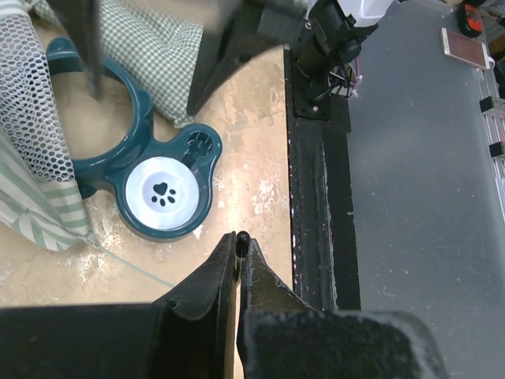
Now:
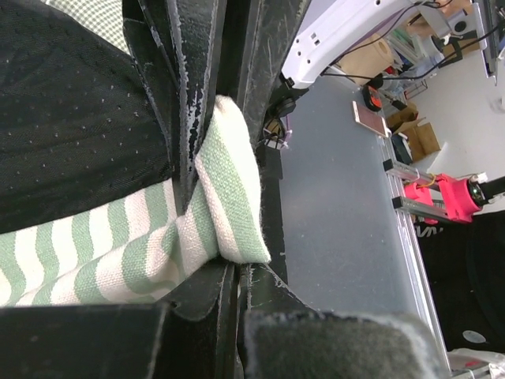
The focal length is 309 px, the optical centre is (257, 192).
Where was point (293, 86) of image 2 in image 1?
[355, 24]
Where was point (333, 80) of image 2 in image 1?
[416, 6]
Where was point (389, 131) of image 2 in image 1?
[491, 60]
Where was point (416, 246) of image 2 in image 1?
out of view
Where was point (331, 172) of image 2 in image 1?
[409, 119]
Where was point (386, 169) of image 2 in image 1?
[483, 109]
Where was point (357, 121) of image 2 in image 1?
[447, 53]
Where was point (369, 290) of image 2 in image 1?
[453, 251]
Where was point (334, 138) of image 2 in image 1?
[416, 78]
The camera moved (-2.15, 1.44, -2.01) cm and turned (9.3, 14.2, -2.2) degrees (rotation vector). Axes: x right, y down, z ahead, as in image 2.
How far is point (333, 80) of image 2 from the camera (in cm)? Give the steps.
Same point in image 1: (416, 6)
Lens distortion: small
With the camera's turn undone = (416, 6) rotated by (-9.3, -14.2, 2.2) degrees = (326, 85)
Parallax in x = 326 - 333 = -7 px, too small to triangulate
Depth by eye: about 86.1 cm
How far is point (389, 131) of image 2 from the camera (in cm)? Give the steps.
Same point in image 1: (491, 60)
Lens distortion: small
With the camera's turn undone = (491, 60) rotated by (-9.3, -14.2, 2.2) degrees = (383, 135)
Parallax in x = 383 - 389 = -6 px, too small to triangulate
Depth by eye: about 95.6 cm
